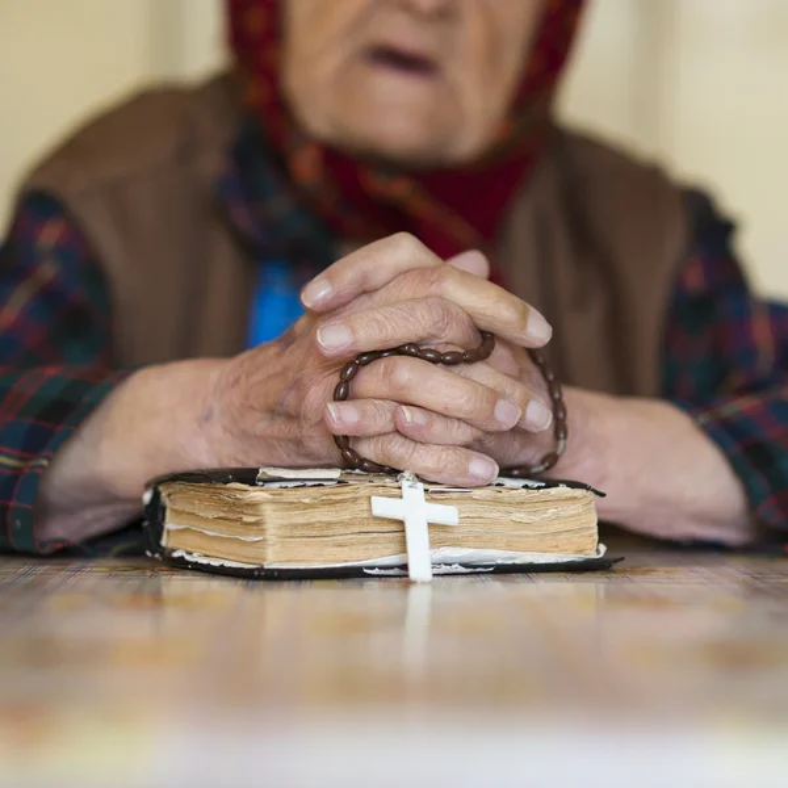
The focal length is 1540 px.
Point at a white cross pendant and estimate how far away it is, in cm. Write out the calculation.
Location: (415, 523)
Opposite edges: (403, 473), (430, 581)
Apparent size = sqrt((430 - 403)^2 + (581 - 473)^2) = 111 px
Physical size ≈ 3.8 cm
Distance from the camera = focal length * physical size / apparent size = 1540 * 3.8 / 111 = 52.7 cm
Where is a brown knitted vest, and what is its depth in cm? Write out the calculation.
Location: (206, 276)
Opposite edges: (22, 192), (674, 271)
Apparent size = sqrt((674 - 22)^2 + (271 - 192)^2) = 657 px
Physical size ≈ 38.6 cm
Distance from the camera = focal length * physical size / apparent size = 1540 * 38.6 / 657 = 90.5 cm
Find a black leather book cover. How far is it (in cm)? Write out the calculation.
Location: (305, 574)
Opposite edges: (143, 523), (616, 562)
Apparent size = sqrt((616 - 143)^2 + (562 - 523)^2) = 475 px
Physical size ≈ 17.5 cm
Distance from the camera = focal length * physical size / apparent size = 1540 * 17.5 / 475 = 56.7 cm
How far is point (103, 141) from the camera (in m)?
0.909
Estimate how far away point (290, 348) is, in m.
0.587
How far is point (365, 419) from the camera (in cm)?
55.5
